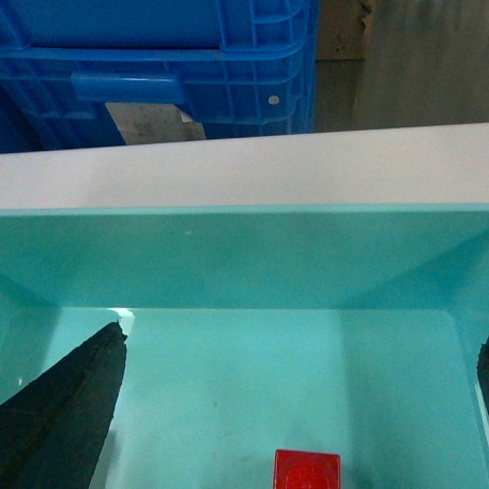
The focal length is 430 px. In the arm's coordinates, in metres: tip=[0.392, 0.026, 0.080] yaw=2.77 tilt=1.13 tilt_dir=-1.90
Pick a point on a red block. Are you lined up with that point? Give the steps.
Red block: at (307, 470)
Spot straight below the gripper: (305, 452)
Offset right in the image ≈ 0.001 m
Offset up in the image ≈ -0.014 m
Image right, in the arm's axes = (cos(yaw), sin(yaw)) = (cos(2.77), sin(2.77)) = (-0.932, 0.363)
Image up, in the arm's axes = (-sin(yaw), cos(yaw)) = (-0.363, -0.932)
Move = offset right · image right + offset up · image up = 0.001 · (-0.932, 0.363) + (-0.014) · (-0.363, -0.932) = (0.004, 0.013) m
Target = tip + move = (0.392, 0.026) + (0.004, 0.013) = (0.396, 0.039) m
Length of the move = √(0.004² + 0.013²) = 0.014 m
Lined up (within 0.02 m)? 0.014 < 0.02, so yes
